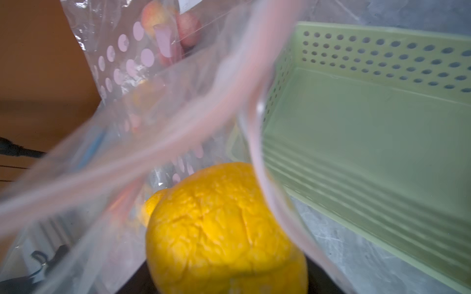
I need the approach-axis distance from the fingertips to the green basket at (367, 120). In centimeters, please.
Counting only the direction the gripper points, the green basket at (367, 120) is ahead of the jaw tips by 17 centimeters.

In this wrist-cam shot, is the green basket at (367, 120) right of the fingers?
Yes

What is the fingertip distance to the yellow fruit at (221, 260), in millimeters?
Right now, the yellow fruit at (221, 260) is 41 millimeters from the gripper tips.

